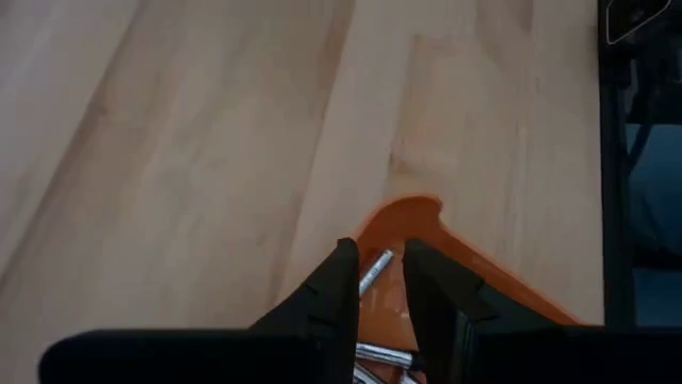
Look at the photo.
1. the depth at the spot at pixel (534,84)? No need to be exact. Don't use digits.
Twenty-five centimetres
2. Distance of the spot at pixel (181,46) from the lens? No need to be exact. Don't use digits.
Twenty-two centimetres
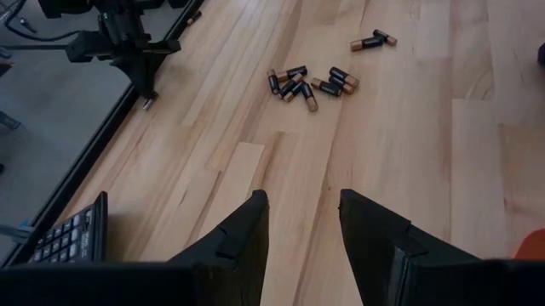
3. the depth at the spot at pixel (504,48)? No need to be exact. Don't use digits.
Thirty-seven centimetres
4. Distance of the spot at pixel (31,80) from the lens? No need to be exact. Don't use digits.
Two hundred fifty centimetres
